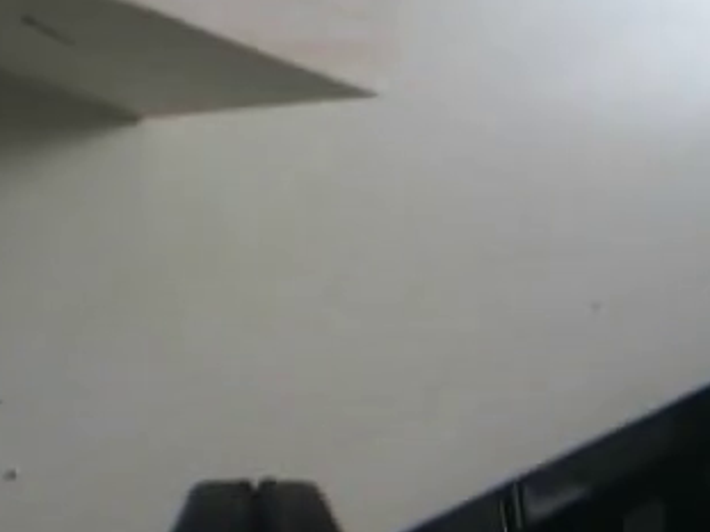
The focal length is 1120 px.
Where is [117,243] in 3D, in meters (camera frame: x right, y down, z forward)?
(-0.051, -0.005, 0.239)

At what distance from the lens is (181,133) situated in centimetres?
24.6

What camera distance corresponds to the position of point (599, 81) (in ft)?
1.08

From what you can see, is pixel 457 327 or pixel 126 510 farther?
pixel 457 327

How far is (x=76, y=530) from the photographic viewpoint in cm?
23.4

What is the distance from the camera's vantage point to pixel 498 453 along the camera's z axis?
30.7 centimetres

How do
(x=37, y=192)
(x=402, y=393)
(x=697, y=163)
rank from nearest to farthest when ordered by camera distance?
(x=37, y=192), (x=402, y=393), (x=697, y=163)

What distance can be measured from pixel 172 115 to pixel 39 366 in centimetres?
5.9

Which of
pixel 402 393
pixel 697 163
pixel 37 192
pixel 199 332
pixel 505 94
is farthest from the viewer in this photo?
pixel 697 163

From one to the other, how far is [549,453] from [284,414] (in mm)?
90

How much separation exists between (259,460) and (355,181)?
71mm

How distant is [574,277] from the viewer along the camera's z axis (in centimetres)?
32.3

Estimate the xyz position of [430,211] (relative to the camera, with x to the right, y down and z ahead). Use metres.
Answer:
(0.019, -0.014, 0.291)

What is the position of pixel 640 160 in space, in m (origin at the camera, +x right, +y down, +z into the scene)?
(0.084, -0.031, 0.342)

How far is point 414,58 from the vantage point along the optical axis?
0.29m

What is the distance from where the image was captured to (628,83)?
0.34 meters

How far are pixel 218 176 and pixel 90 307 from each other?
0.04 meters

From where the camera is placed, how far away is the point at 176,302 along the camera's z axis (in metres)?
0.25

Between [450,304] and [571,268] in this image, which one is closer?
[450,304]

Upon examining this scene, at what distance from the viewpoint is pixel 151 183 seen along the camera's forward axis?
244mm

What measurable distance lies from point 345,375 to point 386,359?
13 mm

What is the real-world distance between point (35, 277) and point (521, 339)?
0.457ft
